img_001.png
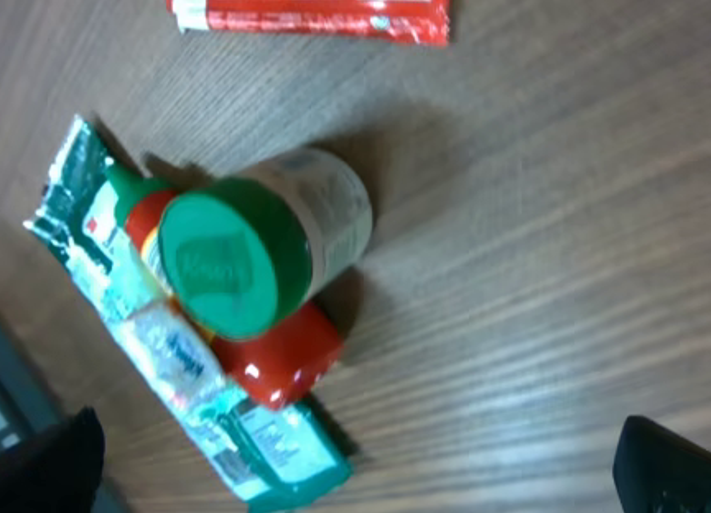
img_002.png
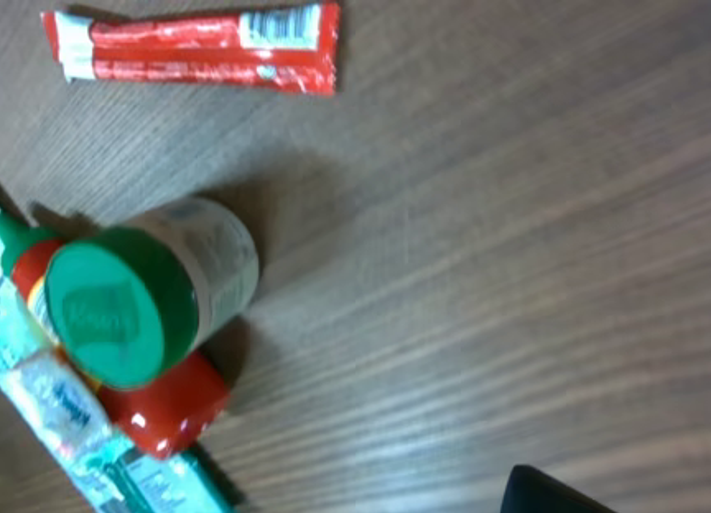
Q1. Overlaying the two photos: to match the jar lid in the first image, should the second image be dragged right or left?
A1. right

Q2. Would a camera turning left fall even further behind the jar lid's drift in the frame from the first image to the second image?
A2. no

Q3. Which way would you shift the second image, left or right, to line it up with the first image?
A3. right

